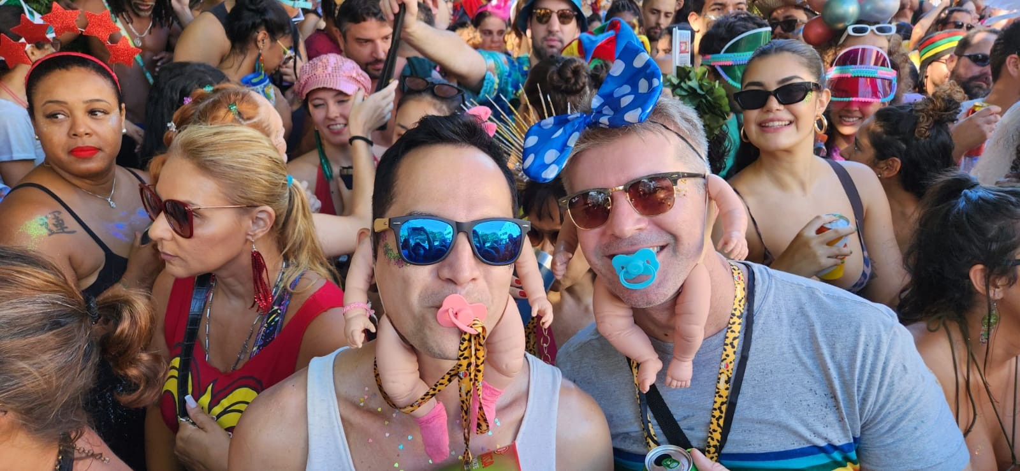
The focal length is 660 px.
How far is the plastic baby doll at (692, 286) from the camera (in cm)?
68.0
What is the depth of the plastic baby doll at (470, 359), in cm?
58.6
